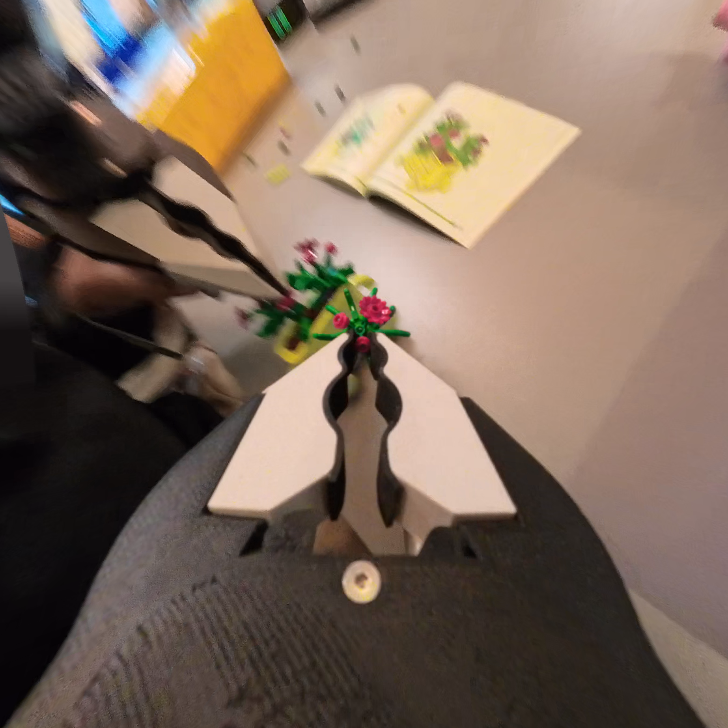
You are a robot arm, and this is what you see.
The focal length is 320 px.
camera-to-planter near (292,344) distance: 20.8 centimetres
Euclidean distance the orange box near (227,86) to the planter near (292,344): 53.1 centimetres
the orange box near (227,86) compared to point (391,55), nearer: Point (391,55)
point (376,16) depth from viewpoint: 44.2 centimetres
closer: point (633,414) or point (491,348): Point (633,414)
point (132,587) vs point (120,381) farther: Point (120,381)
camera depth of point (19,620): 17.0 centimetres
